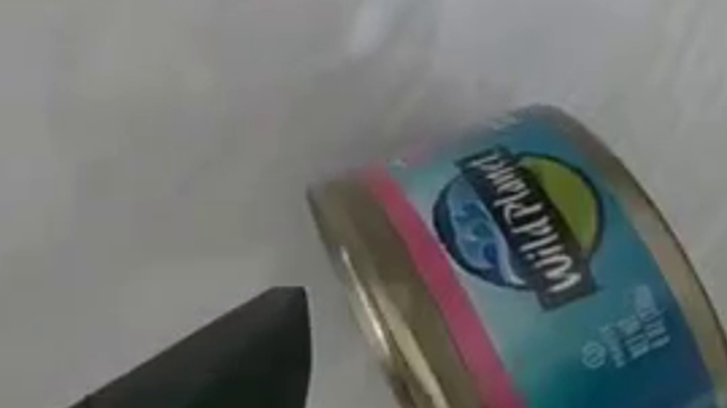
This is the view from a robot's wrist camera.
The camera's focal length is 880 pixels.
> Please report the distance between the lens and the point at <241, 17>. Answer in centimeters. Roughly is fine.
19 cm.
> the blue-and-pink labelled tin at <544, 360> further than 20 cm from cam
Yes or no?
No.
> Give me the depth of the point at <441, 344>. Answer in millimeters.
121 mm.
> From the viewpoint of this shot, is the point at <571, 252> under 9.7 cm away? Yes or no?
No.
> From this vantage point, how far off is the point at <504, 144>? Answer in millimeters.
139 mm.
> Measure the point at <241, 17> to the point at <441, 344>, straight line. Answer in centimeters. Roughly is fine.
9 cm.
